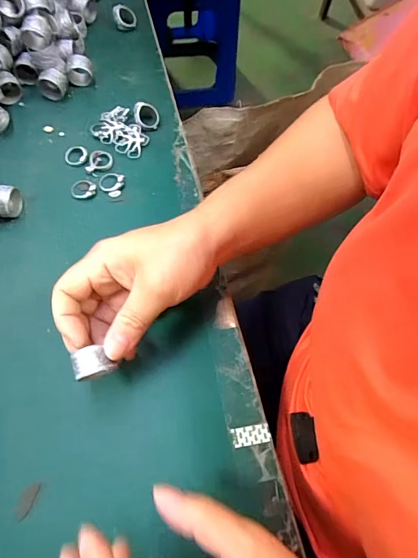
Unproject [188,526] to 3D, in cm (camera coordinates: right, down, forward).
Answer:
(-1.1, 12.3, 19.9)

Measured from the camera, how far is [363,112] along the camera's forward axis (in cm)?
27.1

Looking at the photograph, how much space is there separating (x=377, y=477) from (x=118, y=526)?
0.166m

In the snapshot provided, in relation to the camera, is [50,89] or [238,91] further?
[238,91]

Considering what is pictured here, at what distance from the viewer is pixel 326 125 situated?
1.063ft

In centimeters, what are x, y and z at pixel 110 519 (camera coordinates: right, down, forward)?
(-6.6, 15.9, 26.3)

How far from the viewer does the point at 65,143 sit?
0.394 m

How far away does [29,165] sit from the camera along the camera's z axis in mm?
384

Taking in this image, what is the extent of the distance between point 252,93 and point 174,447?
52.40 inches

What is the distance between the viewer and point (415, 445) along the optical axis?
0.643ft

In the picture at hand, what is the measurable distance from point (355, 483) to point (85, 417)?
18.4 cm

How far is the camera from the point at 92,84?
1.411ft

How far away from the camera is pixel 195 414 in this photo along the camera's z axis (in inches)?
11.65

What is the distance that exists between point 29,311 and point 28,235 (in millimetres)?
76

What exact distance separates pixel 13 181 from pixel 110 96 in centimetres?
14.2

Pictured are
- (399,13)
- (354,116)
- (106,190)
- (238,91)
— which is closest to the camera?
(354,116)

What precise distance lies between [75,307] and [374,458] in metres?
0.197

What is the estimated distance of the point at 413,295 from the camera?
190 millimetres

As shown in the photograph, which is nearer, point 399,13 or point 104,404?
point 104,404

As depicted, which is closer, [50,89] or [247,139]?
[50,89]

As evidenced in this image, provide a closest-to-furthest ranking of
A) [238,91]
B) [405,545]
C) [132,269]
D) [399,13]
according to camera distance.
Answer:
[405,545], [132,269], [399,13], [238,91]

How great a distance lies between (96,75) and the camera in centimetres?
42.9

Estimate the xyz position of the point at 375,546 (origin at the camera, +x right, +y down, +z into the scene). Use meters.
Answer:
(0.094, 0.153, 0.234)
